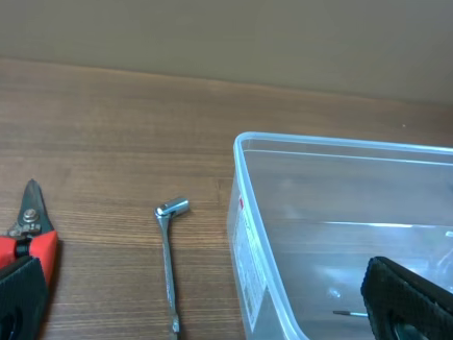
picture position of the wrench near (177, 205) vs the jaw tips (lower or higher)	higher
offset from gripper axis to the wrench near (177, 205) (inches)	1 left, then 5 down
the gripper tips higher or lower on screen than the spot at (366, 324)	higher
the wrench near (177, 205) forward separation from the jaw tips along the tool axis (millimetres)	201
